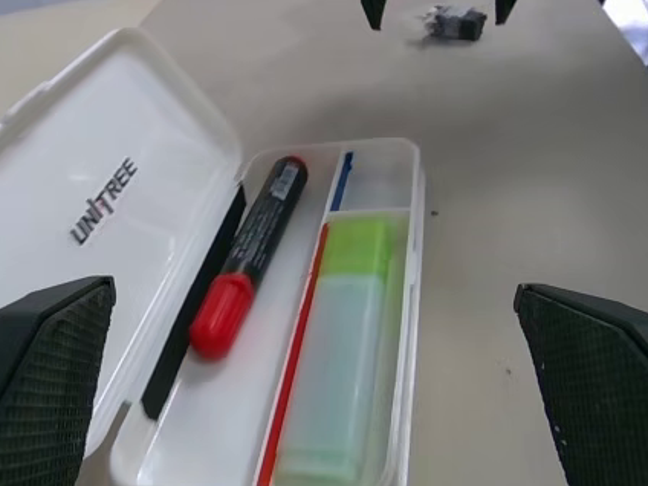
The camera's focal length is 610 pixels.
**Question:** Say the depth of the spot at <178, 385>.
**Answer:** Approx. 218 millimetres

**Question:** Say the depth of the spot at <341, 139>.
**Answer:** Approx. 355 millimetres

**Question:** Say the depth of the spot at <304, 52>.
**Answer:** Approx. 477 millimetres

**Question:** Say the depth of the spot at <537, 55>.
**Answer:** Approx. 400 millimetres

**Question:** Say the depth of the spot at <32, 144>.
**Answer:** Approx. 210 millimetres

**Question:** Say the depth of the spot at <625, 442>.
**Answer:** Approx. 75 millimetres

